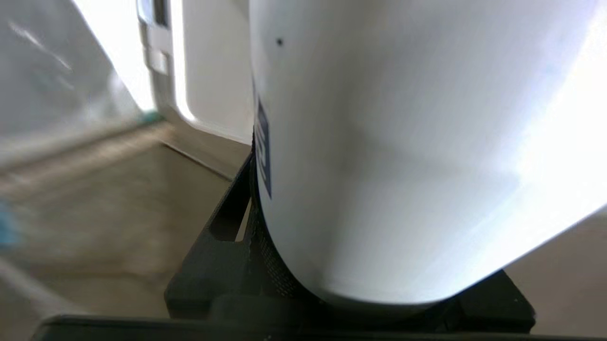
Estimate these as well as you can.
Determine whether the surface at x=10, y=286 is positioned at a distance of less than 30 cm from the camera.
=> no
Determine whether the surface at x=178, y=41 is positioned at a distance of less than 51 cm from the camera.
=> yes
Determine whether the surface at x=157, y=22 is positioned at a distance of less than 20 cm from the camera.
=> no
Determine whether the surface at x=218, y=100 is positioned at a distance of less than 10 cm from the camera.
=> no
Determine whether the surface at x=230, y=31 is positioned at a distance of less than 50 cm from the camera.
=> yes
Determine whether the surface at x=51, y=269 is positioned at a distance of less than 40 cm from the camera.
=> no
